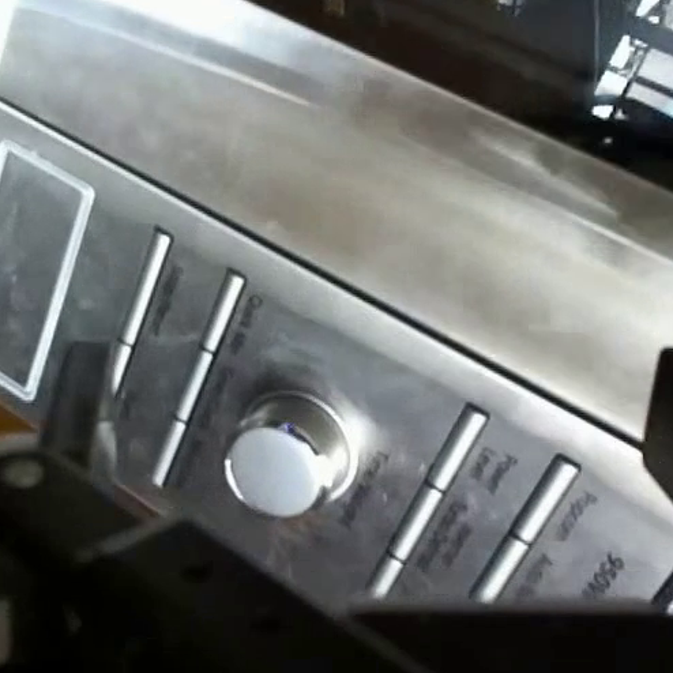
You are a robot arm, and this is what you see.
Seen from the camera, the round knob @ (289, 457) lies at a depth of 23 cm.
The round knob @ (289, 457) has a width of 3 cm.
